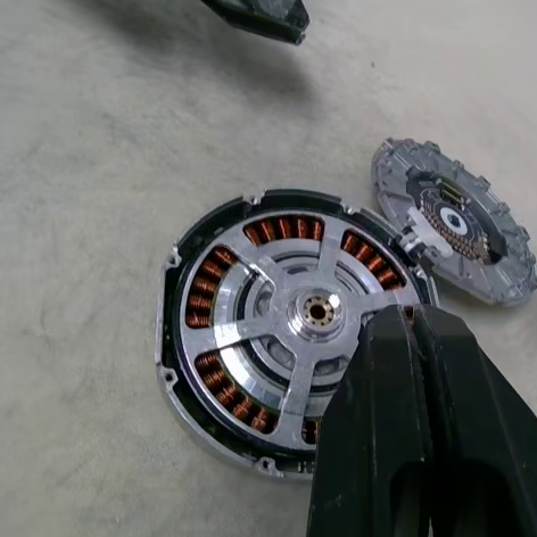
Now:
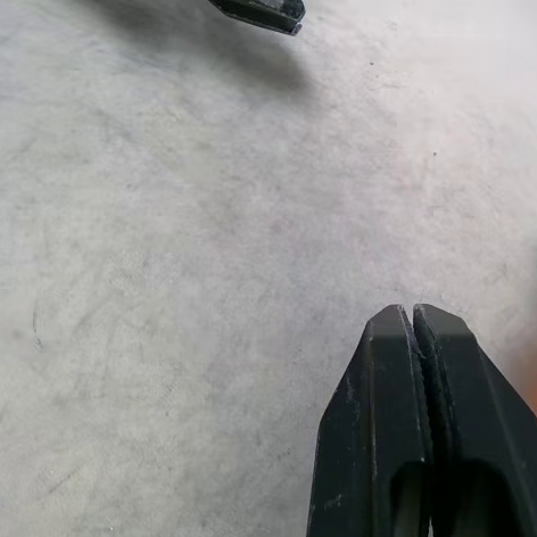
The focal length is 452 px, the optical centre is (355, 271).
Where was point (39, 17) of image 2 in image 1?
[47, 22]
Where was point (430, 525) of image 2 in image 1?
on the gripper
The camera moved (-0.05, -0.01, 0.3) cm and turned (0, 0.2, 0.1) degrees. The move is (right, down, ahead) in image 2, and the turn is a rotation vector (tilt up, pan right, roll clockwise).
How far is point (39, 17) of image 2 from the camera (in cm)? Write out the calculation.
In image 1: (47, 22)
Lens distortion: small
Corrected for the turn = (47, 22) rotated by (0, -0.2, -0.1) degrees = (44, 22)
Shift in x = 44 - 39 = 5 px, too small to triangulate
Depth ≈ 16.3 cm
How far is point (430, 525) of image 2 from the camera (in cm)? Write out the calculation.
In image 1: it moves with the camera, so can't triangulate
Depth ≈ 6.5 cm
